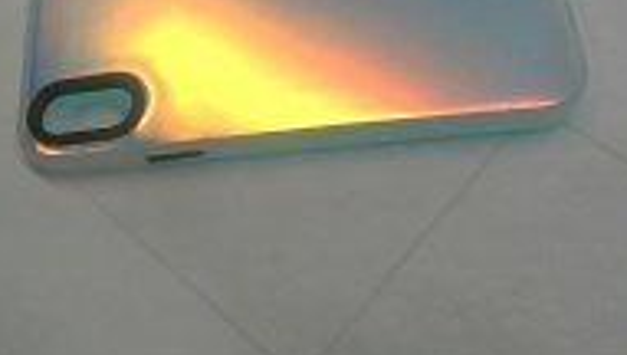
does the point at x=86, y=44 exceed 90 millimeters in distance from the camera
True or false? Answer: true
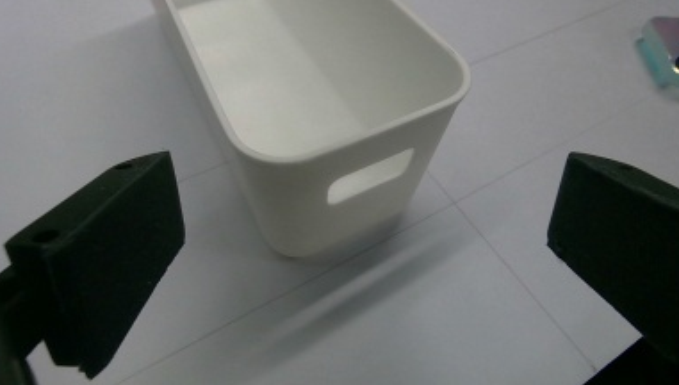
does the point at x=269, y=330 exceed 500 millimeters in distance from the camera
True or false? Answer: false
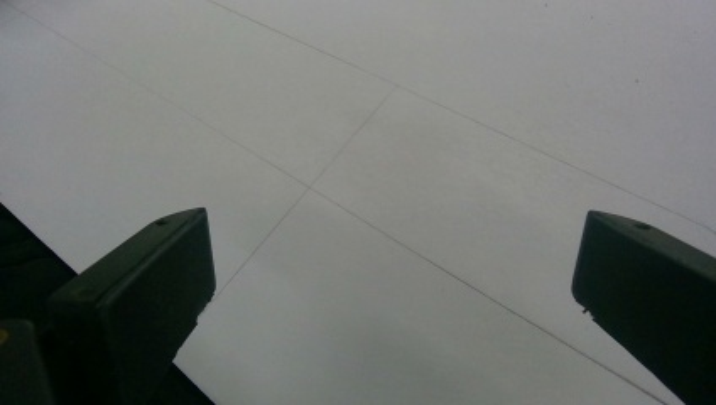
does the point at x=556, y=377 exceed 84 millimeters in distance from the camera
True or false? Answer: true
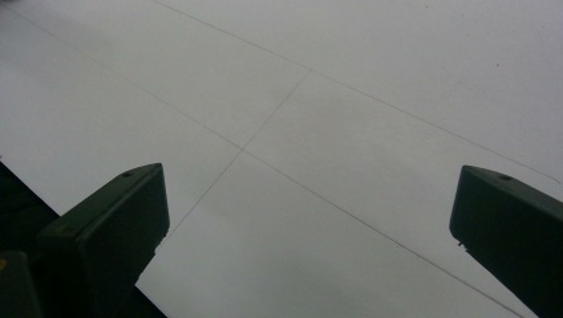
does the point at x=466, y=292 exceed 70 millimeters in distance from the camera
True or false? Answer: true
